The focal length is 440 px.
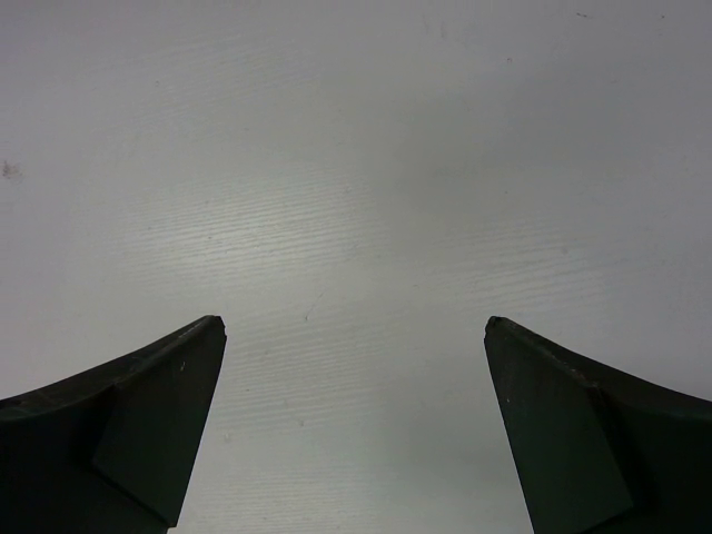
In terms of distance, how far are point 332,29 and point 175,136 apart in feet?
0.447

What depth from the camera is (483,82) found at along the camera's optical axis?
283 millimetres

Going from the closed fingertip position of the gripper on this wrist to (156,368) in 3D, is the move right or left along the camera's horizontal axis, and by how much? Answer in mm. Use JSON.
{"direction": "left", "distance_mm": 46}

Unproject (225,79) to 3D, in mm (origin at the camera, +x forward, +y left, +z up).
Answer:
(317, 92, 135)

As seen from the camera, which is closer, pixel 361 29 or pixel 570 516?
pixel 570 516

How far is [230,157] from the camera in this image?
310mm

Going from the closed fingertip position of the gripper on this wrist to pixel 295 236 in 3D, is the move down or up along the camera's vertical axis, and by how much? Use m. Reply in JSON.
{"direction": "up", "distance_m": 0.040}

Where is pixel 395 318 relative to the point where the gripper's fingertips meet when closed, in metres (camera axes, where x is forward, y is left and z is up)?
(0.130, -0.028, -0.013)

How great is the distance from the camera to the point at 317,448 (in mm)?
281

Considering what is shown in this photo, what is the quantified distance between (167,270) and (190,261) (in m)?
0.019

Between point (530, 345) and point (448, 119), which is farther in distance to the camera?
point (448, 119)

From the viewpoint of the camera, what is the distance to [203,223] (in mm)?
309

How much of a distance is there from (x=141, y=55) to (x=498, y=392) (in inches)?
13.67

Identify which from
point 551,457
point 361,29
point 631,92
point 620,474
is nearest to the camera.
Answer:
point 620,474

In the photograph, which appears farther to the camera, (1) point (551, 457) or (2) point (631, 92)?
(2) point (631, 92)

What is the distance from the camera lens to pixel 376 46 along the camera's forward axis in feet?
0.979

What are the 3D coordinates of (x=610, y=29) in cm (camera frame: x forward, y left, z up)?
(27.2, -16.2, 14.8)

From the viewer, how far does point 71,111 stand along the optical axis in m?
0.338

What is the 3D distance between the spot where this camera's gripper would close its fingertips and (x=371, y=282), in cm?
13.6

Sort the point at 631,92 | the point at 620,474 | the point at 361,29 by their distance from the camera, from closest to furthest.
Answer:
the point at 620,474
the point at 631,92
the point at 361,29

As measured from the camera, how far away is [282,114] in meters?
0.306

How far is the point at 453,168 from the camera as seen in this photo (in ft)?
0.924

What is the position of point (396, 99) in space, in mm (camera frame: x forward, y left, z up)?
(292, -30, 111)

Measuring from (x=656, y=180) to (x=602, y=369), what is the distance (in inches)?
8.70

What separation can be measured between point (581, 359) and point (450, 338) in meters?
0.173

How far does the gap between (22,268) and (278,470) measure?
0.248 meters

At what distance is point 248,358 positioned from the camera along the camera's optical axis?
295mm
